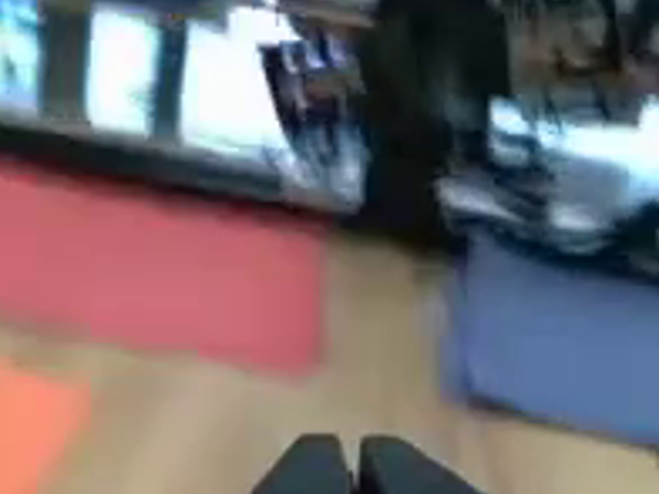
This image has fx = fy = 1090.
**Question:** When you look at this picture and think about how far things are from the camera, which would you say is nearer, pixel (102,253) or pixel (166,374)? Format: JSON
**Answer:** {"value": "pixel (166,374)"}

**Question:** which of pixel (300,42) and pixel (502,260) does the camera see from farther away
Format: JSON
**Answer:** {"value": "pixel (502,260)"}

**Question:** What's the camera depth reading for pixel (418,384), in centimetres? Format: JSON
**Answer:** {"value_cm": 57.6}

**Question:** Tell me how far into the scene pixel (563,15) sits, measured from the camera. [centimetres] Format: JSON
**Answer:** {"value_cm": 57.0}

**Question:** I'm wondering how far pixel (300,42) is from pixel (102,253). [centimetres] Format: JSON
**Answer:** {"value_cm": 17.7}

**Question:** Estimate depth: pixel (109,277). [centimetres] Format: JSON
**Answer:** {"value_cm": 62.4}

**Question:** how far is pixel (109,277) from pixel (502,260) in real life
[centimetres] Format: JSON
**Answer:** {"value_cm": 30.0}

